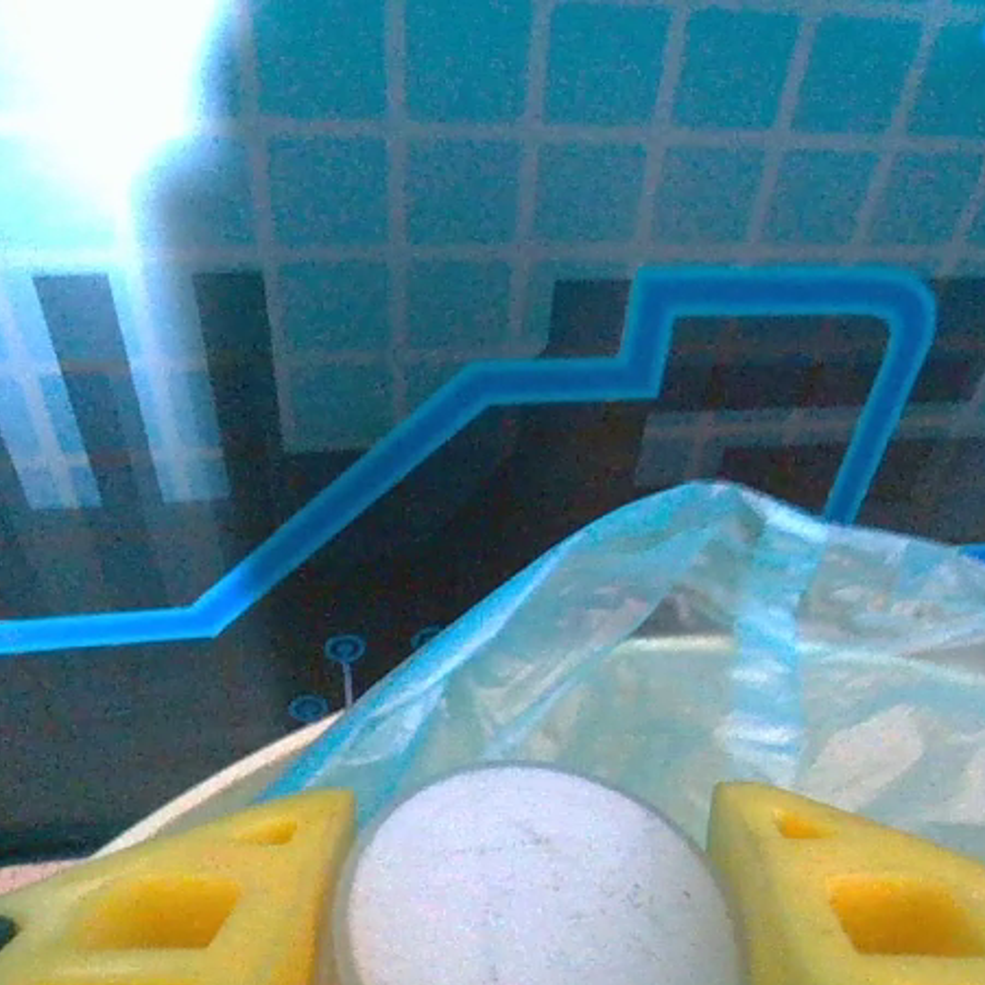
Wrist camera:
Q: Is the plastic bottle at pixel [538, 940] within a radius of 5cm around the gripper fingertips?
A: yes
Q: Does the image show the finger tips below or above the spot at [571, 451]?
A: below
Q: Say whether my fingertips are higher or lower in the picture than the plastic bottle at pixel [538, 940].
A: higher
